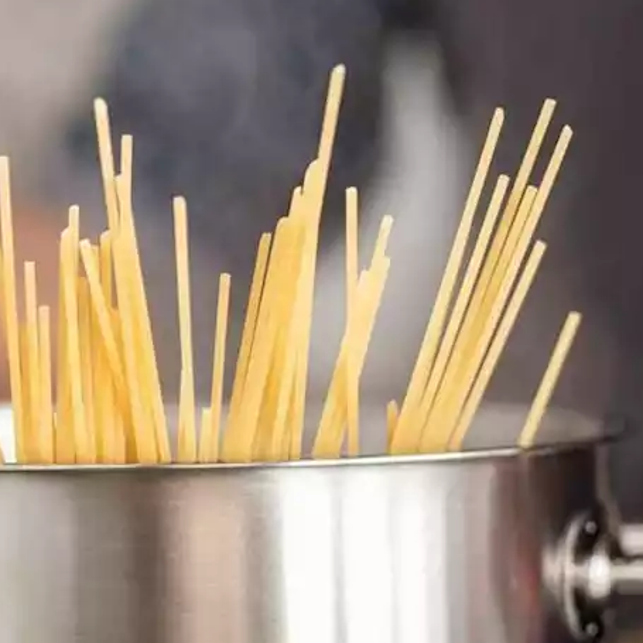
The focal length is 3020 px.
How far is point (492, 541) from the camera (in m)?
0.645
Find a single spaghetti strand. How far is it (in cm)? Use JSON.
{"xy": [447, 280], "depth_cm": 67.8}
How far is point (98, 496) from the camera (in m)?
0.619
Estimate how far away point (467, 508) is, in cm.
63.8
